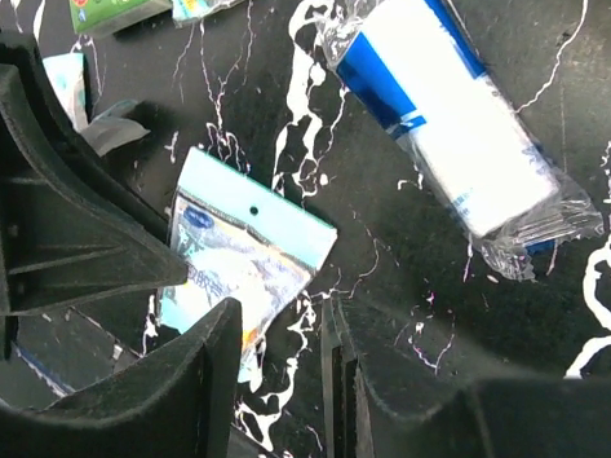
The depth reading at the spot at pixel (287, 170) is 22.8 centimetres.
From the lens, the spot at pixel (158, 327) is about 29.2 centimetres away.
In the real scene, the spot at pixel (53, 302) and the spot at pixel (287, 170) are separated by 11.6 centimetres, point to point.
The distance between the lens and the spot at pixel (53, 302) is 21.6 centimetres.
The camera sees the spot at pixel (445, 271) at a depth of 19.5 centimetres.
